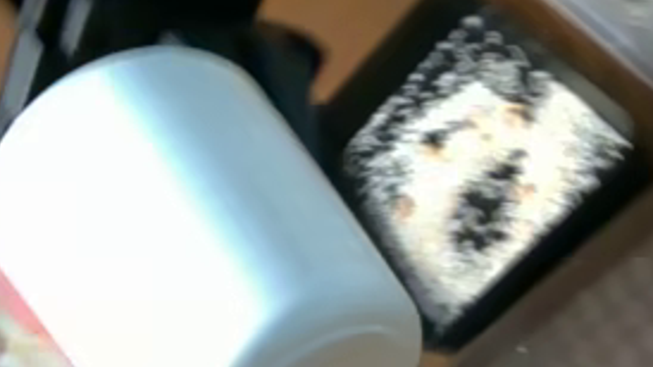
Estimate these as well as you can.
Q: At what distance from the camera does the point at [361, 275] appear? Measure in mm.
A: 142 mm
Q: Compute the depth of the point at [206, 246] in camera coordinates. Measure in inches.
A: 5.5 in
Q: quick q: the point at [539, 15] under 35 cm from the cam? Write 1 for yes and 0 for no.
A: 0
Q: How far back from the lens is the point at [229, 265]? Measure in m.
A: 0.137 m
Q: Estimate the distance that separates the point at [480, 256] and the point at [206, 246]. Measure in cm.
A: 37.4 cm
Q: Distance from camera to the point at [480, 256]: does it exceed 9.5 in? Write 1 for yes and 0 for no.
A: 1
